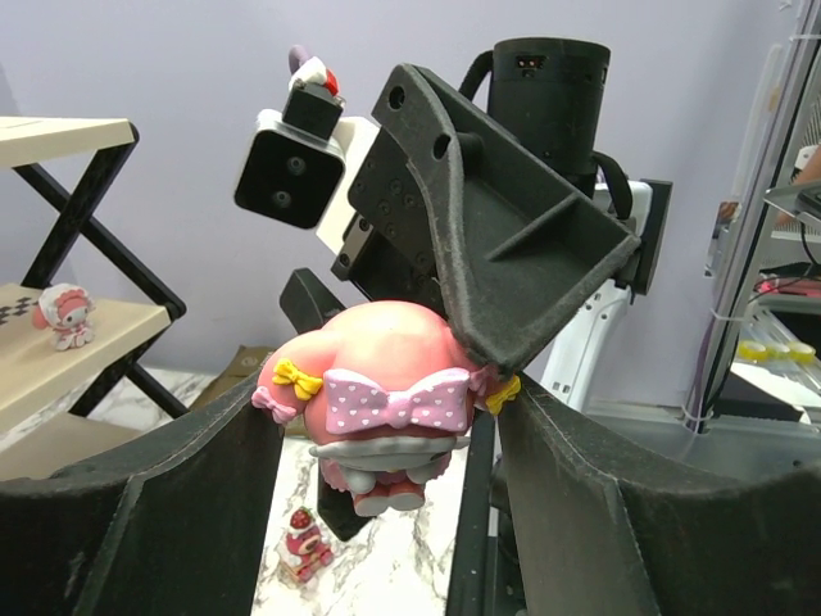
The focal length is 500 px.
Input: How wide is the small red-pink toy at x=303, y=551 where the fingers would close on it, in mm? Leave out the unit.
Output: 48
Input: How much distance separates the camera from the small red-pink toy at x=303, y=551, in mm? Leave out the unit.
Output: 515
